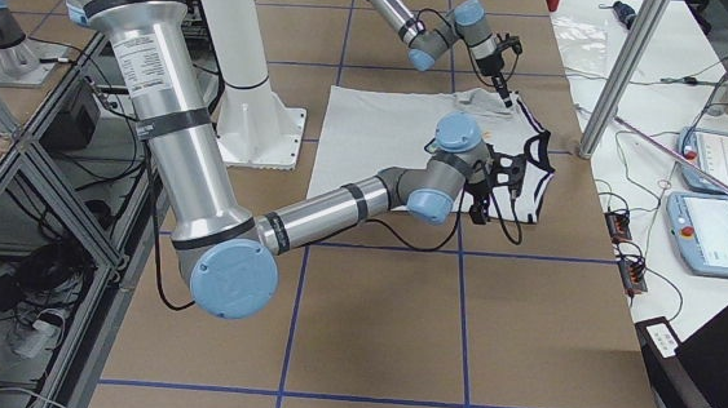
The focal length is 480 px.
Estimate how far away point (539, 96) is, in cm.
162.6
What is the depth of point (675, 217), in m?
1.408
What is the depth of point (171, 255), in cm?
123.0
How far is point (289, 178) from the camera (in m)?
1.389
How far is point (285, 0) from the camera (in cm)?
197.7
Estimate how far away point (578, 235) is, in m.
1.272
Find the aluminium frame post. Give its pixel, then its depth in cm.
(645, 35), 111.7 cm
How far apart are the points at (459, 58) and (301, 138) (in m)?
0.708
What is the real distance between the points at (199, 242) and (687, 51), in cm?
219.7
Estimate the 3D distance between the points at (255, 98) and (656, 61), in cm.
163.5
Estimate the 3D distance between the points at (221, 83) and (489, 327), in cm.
95.8
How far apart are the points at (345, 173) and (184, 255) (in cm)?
83.2
